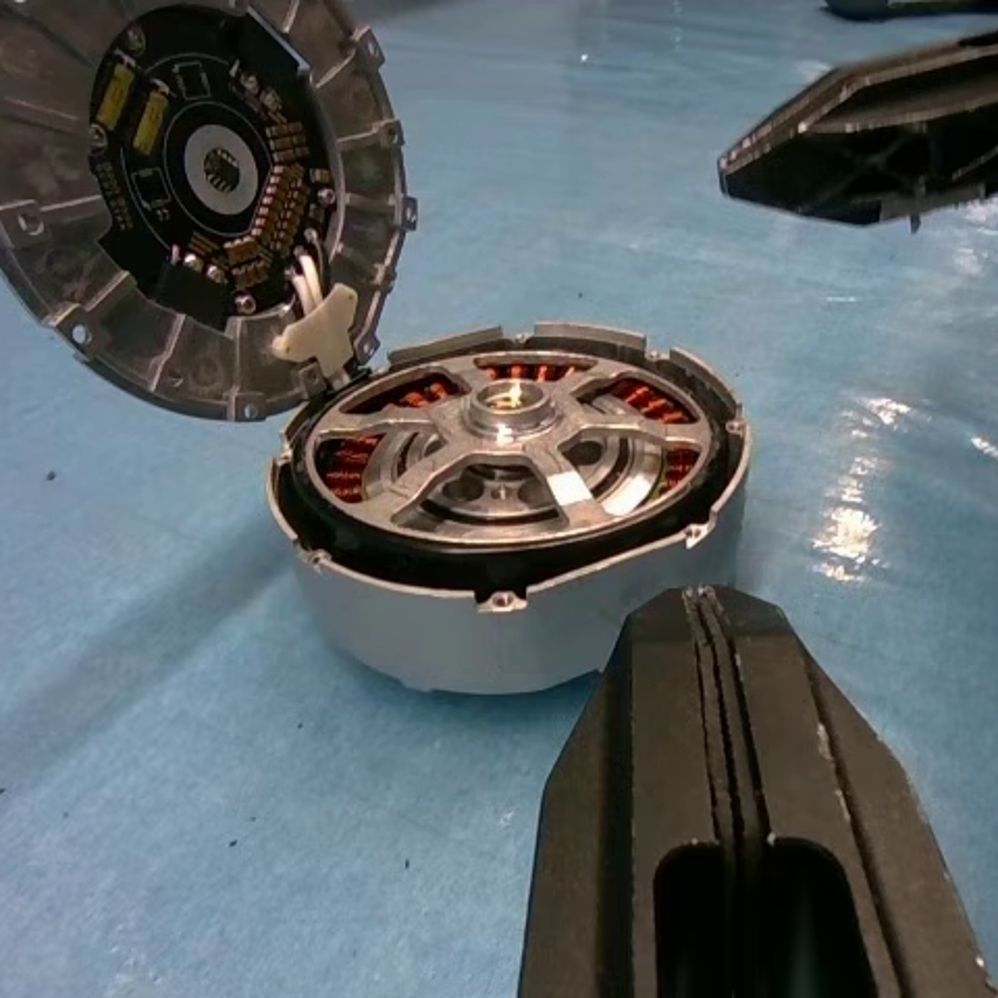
For moving the lid to the copper-wound silver motor housing, state the direction in the image: up or down. Answer: down
Is the copper-wound silver motor housing narrow enough for the robot's fingers, which open to 0.2 m? Answer: yes
Must the lid go left or right to be in the horizontal centre of the picture? Answer: right
On the image's horizontal axis, does the lid fall left or right of the copper-wound silver motor housing? Answer: left
